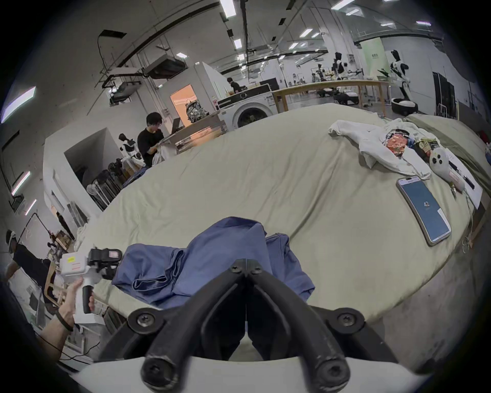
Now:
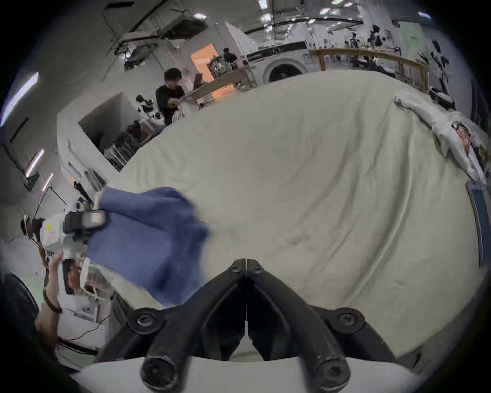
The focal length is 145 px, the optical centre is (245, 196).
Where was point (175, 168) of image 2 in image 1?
[157, 209]
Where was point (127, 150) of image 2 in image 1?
[108, 188]
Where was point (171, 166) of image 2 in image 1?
[154, 207]
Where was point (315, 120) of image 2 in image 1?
[257, 166]
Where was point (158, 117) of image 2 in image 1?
[139, 157]
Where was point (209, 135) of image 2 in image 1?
[183, 182]
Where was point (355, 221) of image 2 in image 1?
[269, 233]
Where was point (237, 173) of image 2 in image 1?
[200, 211]
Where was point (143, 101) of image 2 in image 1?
[126, 140]
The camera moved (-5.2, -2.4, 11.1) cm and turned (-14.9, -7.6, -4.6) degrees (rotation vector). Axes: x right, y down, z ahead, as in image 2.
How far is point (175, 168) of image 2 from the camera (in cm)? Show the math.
Same point in image 1: (157, 209)
Lens distortion: too large to triangulate
Depth by eye ≈ 38.4 cm
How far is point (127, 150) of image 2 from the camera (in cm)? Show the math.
Same point in image 1: (108, 188)
Lens distortion: too large to triangulate
Depth by eye ≈ 357.9 cm
